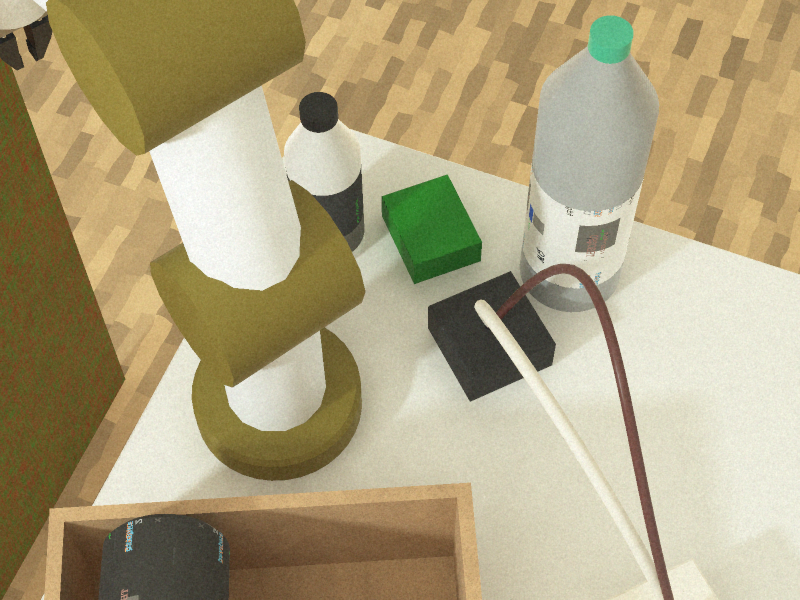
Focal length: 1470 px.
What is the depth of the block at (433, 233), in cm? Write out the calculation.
Physical size ~ 8.2 cm
Opposite edges: (411, 186), (451, 270)
Size in pixels = sqrt((451 - 411)**2 + (270 - 186)**2) = 93 px
Depth = focal length * physical size / size in pixels = 1470 * 8.2 / 93 = 129.6 cm
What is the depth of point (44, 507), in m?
2.005
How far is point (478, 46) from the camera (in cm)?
244.9
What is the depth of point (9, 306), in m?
1.705
